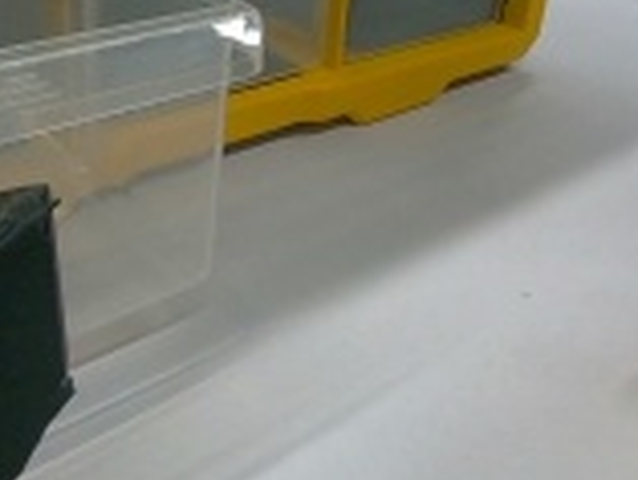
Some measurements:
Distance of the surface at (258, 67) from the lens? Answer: Somewhere near 20.0 centimetres.
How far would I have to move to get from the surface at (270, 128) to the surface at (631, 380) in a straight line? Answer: Just about 16.8 centimetres.
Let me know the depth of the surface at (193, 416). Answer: I'd estimate 23.6 centimetres.
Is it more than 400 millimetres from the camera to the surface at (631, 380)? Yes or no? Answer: no
